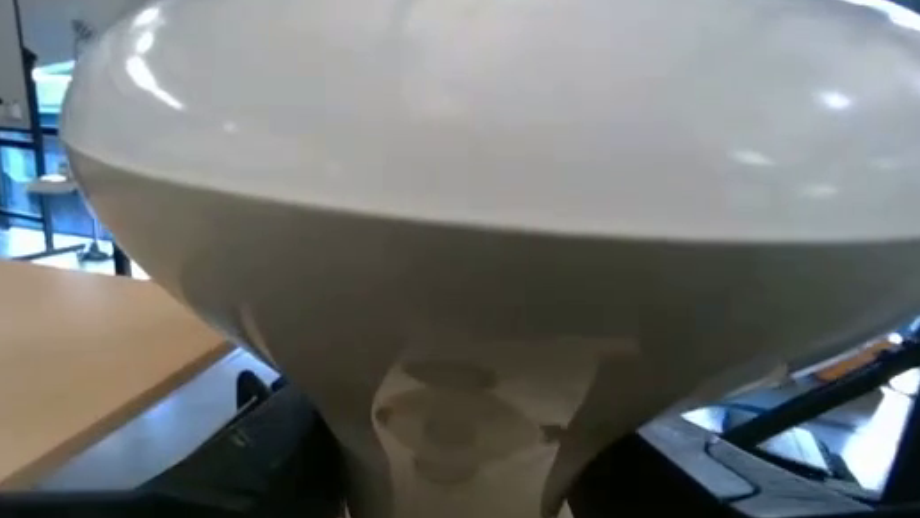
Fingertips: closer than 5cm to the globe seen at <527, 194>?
No.
